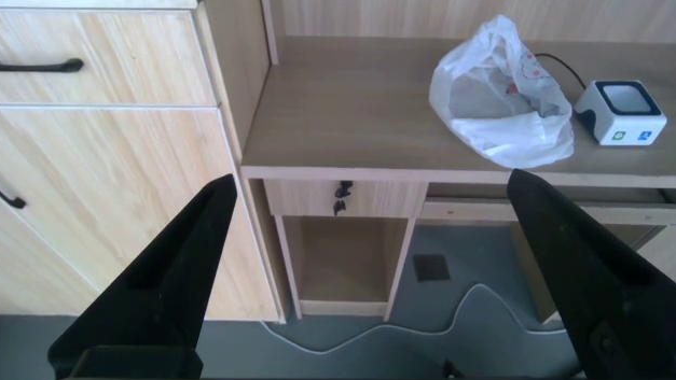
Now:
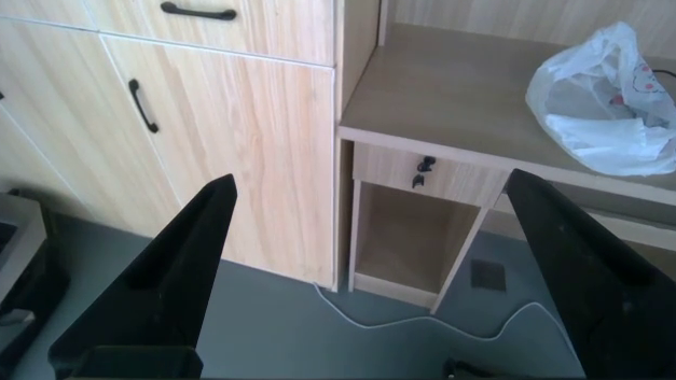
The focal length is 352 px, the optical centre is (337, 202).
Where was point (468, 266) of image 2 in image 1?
[411, 263]
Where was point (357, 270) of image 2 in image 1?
[301, 298]
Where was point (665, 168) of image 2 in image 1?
[565, 152]
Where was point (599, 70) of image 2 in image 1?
[491, 61]
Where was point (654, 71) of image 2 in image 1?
[537, 56]
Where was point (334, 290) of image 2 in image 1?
[282, 321]
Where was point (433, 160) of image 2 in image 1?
[351, 184]
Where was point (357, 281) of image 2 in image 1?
[304, 307]
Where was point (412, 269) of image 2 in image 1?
[357, 282]
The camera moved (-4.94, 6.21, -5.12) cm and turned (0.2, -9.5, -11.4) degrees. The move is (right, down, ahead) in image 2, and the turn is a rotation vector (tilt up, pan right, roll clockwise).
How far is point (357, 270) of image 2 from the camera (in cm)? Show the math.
Same point in image 1: (301, 298)
Lens distortion: small
Corrected for the turn = (301, 298) rotated by (-0.2, 9.5, 11.4) degrees = (341, 295)
Disparity in y = 295 - 270 = 25 px
Pixels from centre = 295 - 202 = 93 px
Depth = (focal length * move down - pixels from centre * move ahead) / disparity = (352 * 6.21 - 93 * (-5.12)) / 25 = (2185.92 - (-476.16)) / 25 = 2662.08 / 25 = 106.5 cm
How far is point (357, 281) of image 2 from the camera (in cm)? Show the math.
Same point in image 1: (304, 307)
Lens distortion: small
Corrected for the turn = (304, 307) rotated by (-0.2, 9.5, 11.4) degrees = (342, 305)
Disparity in y = 305 - 281 = 24 px
Pixels from centre = 305 - 202 = 103 px
Depth = (focal length * move down - pixels from centre * move ahead) / disparity = (352 * 6.21 - 103 * (-5.12)) / 24 = (2185.92 - (-527.36)) / 24 = 2713.28 / 24 = 113.1 cm
